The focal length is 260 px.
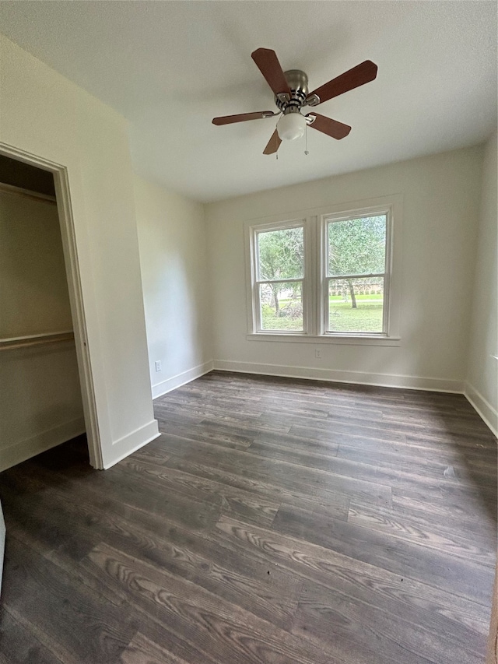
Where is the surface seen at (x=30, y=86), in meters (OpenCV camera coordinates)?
(-1.27, -1.43, 1.49)

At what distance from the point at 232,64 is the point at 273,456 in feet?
8.73

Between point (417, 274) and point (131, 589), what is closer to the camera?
point (131, 589)

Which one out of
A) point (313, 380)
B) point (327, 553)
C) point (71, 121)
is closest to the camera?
point (327, 553)

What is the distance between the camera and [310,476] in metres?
1.76

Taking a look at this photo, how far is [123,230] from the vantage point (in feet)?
6.66

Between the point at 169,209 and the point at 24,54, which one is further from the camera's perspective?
the point at 169,209

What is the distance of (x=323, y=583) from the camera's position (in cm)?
111

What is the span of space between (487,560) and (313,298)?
2791mm

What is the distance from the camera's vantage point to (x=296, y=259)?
11.8 feet

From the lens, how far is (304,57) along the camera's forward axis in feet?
5.15

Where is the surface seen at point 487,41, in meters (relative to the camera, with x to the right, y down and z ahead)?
(1.38, -1.68, 1.48)

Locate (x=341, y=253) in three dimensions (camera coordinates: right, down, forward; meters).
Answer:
(1.21, -1.03, 3.37)

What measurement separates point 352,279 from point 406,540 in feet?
8.93

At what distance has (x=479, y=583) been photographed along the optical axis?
43.0 inches

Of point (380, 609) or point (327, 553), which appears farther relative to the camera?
point (327, 553)

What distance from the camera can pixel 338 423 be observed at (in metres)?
2.43

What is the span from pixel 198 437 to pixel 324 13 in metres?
2.89

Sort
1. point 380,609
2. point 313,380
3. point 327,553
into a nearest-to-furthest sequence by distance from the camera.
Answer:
1. point 380,609
2. point 327,553
3. point 313,380

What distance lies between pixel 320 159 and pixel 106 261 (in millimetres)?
2405

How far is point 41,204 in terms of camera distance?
7.18ft

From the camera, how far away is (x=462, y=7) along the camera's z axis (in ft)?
4.26

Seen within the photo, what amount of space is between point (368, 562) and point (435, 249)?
3.05m
